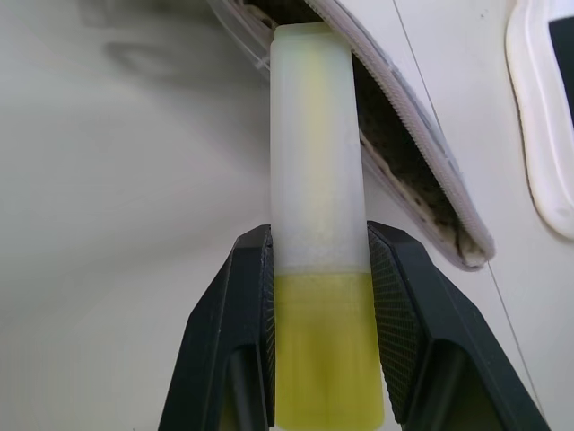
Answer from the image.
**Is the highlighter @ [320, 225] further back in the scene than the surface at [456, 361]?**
yes

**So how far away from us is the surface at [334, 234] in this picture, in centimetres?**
8.6 centimetres, roughly.

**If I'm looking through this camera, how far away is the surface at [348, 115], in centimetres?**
About 9.5 centimetres.

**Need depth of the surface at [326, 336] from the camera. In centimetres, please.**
It's 8.0 centimetres away.

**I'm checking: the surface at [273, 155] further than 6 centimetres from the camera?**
yes

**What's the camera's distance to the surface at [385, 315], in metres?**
The camera is 0.075 metres from the surface at [385, 315].

